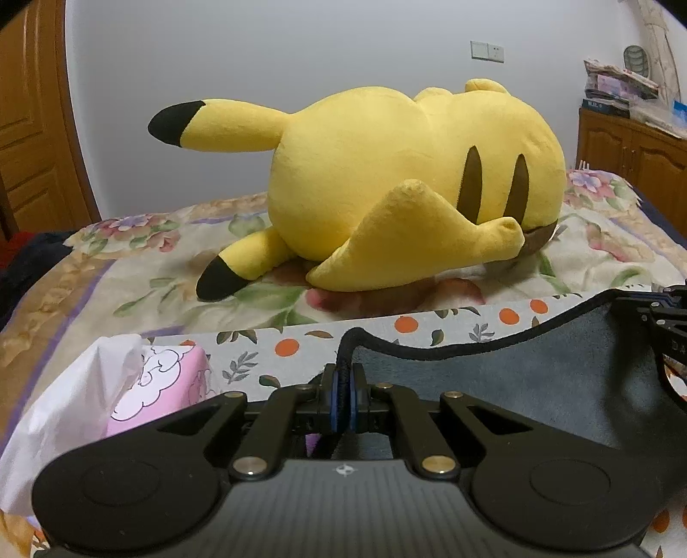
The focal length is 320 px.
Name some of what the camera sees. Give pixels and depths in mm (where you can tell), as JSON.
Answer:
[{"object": "wooden cabinet", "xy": [636, 155]}, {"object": "flowered bedspread", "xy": [129, 275], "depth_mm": 424}, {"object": "big yellow Pikachu plush", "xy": [408, 180]}, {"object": "towel", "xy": [537, 378], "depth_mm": 199}]

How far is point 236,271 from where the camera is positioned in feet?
1.24

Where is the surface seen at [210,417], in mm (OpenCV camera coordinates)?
(-40, 35, 82)

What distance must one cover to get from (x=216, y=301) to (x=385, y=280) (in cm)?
20.8

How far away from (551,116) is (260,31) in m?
1.44

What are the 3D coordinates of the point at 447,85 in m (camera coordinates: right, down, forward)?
(0.446, -0.939, 1.135)

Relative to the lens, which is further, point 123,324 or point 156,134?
point 123,324

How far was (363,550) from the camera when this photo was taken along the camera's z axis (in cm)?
3.8

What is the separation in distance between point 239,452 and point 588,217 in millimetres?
701

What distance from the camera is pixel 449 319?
282 millimetres

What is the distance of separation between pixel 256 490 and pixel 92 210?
1786 millimetres

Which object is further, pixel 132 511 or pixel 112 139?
pixel 112 139

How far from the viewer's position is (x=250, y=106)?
29.8cm

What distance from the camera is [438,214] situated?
0.805ft

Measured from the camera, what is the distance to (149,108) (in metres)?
1.05

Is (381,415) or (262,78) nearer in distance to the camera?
(381,415)

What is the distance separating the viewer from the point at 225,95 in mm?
1091

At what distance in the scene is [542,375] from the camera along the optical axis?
0.20 m
